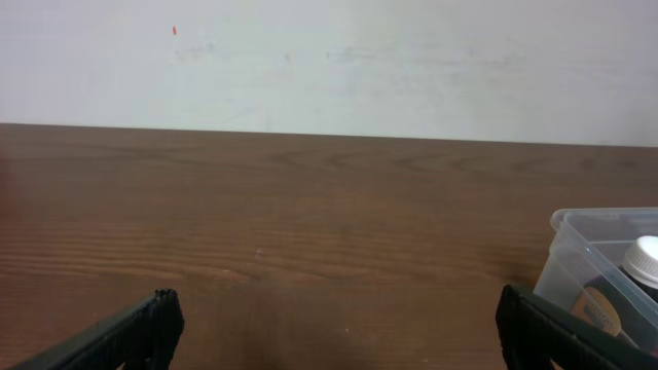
Of the point at (209, 50) and the point at (24, 191), which is a longer way from the camera?
[a] the point at (209, 50)
[b] the point at (24, 191)
a
What's the z-distance of the point at (546, 23) from the camera?
[a] 0.530 m
[b] 0.274 m
a
i need the depth for the point at (249, 47)
[a] 3.145 m
[b] 0.963 m
[c] 1.740 m
[d] 0.533 m
d
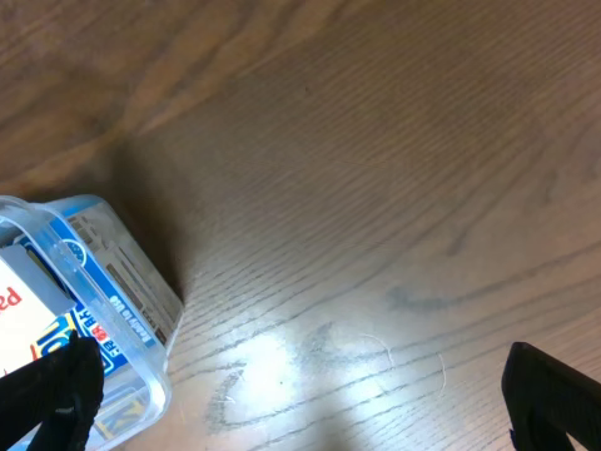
Of the point at (600, 352) and the point at (432, 40), which is a longer way from the camera?
[a] the point at (600, 352)
[b] the point at (432, 40)
a
What's the z-distance of the point at (571, 169) from the camera?
[a] 0.285 m
[b] 0.505 m
[c] 0.893 m
a
i need the depth for the point at (46, 347)
[a] 0.406 m
[b] 0.234 m
[c] 0.135 m
[d] 0.703 m
b
